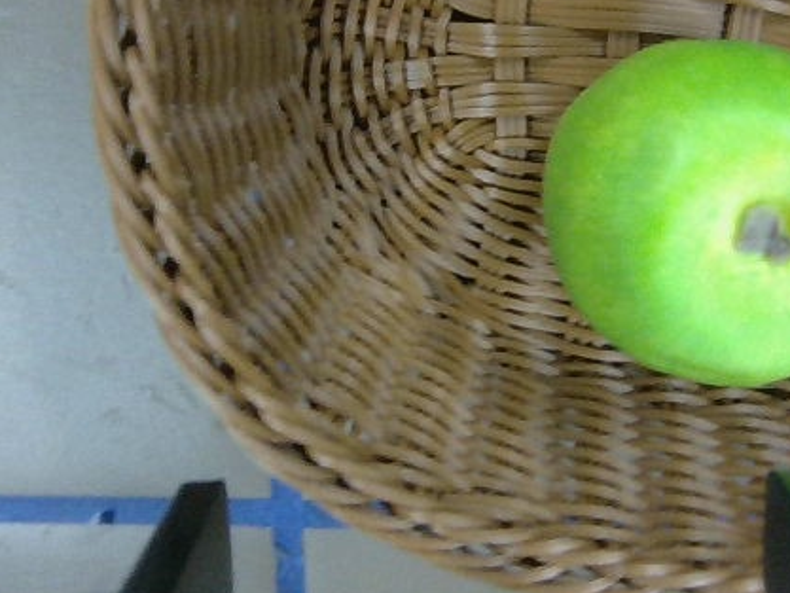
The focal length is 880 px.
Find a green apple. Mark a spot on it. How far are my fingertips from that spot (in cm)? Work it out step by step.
Where the fingertips would meet: pixel (491, 495), depth ≈ 16.0 cm
Green apple: pixel (732, 201), depth ≈ 17.7 cm
Forward = object depth − fingertip depth = 17.7 − 16.0 = 1.7 cm
Right of the fingertips ≈ 5.0 cm
Down from the fingertips ≈ -5.3 cm
Straight-line distance = √(forward² + right² + down²) = √(1.7² + 5.0² + (-5.3)²) = 7.5 cm
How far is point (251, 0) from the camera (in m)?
0.217
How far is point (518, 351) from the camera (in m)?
0.252
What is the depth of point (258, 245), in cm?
21.8
